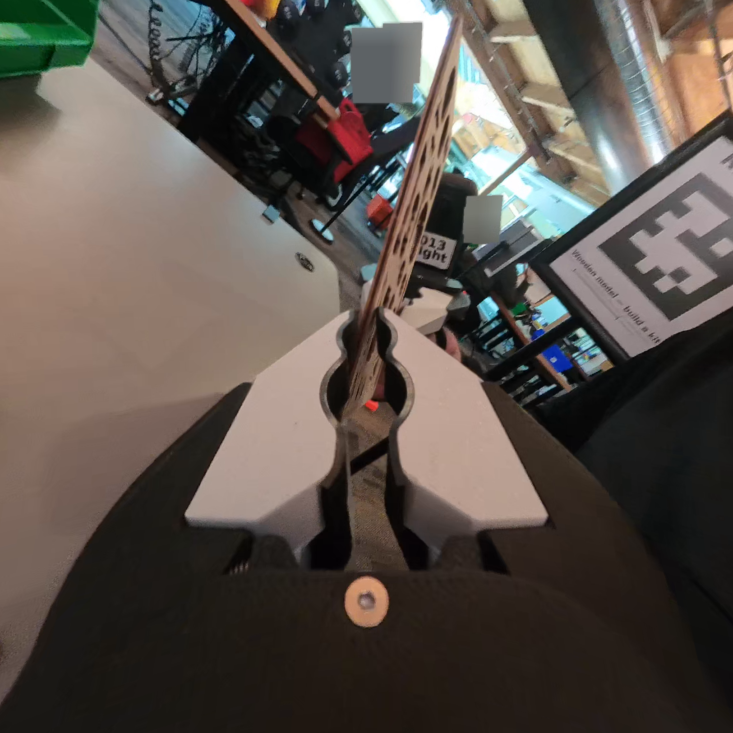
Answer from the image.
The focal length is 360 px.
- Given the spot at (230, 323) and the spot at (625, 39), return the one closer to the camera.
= spot at (230, 323)
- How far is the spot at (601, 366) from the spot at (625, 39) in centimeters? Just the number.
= 278.2
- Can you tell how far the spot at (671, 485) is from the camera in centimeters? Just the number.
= 23.6
